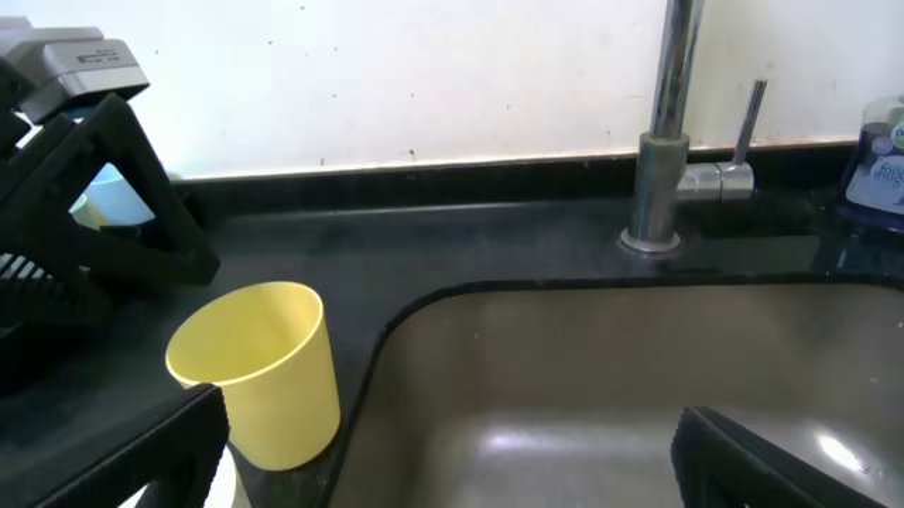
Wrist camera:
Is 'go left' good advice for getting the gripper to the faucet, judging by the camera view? no
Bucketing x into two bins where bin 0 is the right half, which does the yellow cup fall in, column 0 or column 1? column 1
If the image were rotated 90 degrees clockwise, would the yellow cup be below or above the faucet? above
